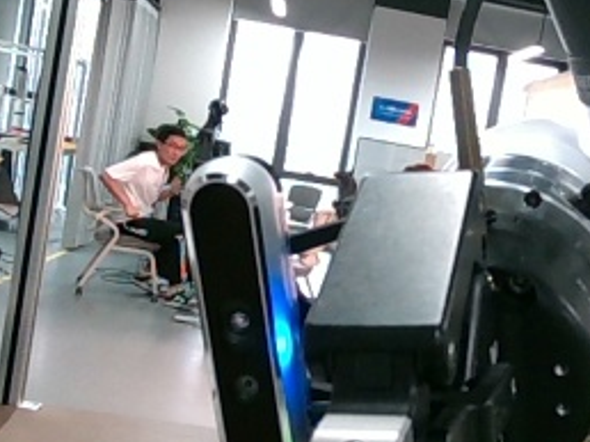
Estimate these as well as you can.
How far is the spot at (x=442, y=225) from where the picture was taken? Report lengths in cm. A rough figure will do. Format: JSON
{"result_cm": 19}

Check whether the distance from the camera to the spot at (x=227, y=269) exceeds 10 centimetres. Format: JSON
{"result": true}

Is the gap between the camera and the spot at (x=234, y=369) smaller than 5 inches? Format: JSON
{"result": false}

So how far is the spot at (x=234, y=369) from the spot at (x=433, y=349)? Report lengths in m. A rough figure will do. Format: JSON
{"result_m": 0.05}

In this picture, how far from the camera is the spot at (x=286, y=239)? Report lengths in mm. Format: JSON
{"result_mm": 214}

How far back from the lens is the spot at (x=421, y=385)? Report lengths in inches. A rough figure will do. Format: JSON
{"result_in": 6}

